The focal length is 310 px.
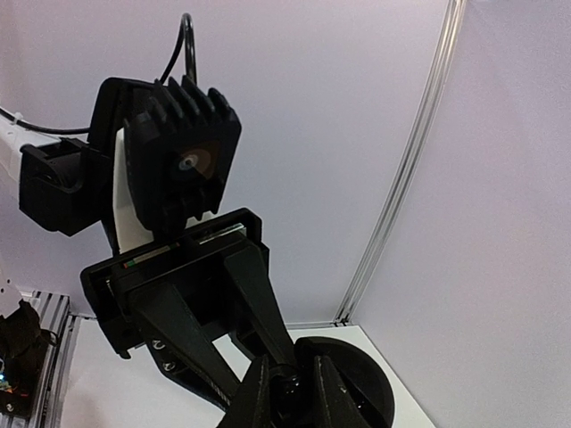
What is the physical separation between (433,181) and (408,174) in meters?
0.07

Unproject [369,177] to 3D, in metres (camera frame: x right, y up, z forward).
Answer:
(0.193, 0.082, 0.687)

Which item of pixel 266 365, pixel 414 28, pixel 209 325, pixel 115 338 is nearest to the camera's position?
pixel 266 365

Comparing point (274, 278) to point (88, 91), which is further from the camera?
point (274, 278)

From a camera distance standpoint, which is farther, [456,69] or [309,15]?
[456,69]

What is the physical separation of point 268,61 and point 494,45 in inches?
19.37

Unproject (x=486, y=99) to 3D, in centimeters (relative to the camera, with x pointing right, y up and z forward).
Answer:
(41.9, 23.8, 51.3)

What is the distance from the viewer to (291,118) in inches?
22.23

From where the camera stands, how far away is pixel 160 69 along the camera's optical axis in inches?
17.51

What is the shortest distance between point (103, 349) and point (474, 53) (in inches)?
39.18

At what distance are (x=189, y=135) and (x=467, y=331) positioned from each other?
622 mm

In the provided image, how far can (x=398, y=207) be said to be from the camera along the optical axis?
72.2cm

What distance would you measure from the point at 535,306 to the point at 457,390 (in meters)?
0.24

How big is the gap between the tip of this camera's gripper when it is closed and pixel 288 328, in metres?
0.69

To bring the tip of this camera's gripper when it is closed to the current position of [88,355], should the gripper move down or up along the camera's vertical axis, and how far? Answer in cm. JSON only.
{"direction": "down", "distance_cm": 21.2}

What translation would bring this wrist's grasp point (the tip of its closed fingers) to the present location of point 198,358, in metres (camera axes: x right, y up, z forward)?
(-0.034, -0.002, 0.009)

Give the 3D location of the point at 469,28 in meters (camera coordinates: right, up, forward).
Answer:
(0.433, 0.438, 0.537)

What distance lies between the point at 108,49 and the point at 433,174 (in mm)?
701

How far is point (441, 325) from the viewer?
55.8cm

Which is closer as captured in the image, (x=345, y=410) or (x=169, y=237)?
(x=345, y=410)

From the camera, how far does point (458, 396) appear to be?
473mm

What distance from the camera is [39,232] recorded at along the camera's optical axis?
0.47m

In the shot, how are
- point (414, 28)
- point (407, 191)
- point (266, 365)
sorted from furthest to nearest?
1. point (407, 191)
2. point (414, 28)
3. point (266, 365)

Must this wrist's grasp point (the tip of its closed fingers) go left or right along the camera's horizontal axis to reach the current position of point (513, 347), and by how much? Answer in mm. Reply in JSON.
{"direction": "right", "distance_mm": 402}

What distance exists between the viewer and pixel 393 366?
2.134 ft

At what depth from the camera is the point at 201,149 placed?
9.2 cm

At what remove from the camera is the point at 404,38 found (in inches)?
22.30
